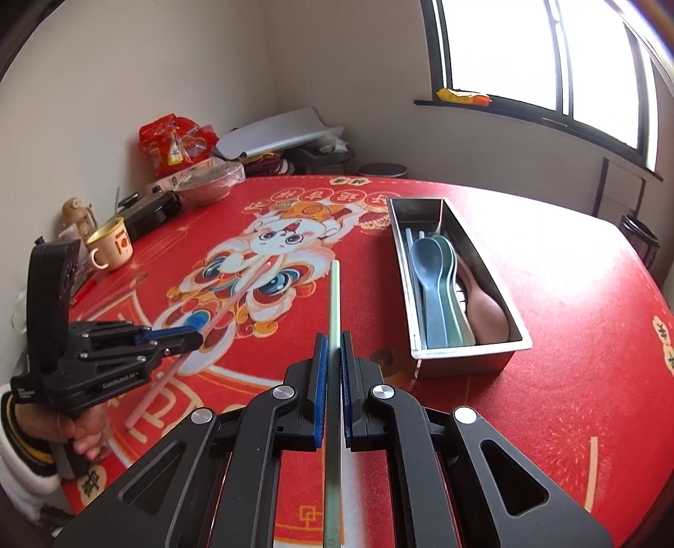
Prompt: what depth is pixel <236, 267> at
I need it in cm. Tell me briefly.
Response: Maybe 35.0 cm.

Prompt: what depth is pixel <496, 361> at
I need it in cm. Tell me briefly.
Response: Maybe 16.6 cm.

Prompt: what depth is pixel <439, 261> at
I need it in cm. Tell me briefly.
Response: Maybe 26.8 cm.

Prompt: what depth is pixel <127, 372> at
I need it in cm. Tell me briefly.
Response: Maybe 12.6 cm.

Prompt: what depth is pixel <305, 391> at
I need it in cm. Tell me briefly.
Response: Maybe 8.3 cm.

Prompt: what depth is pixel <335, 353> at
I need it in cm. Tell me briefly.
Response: Maybe 11.6 cm.

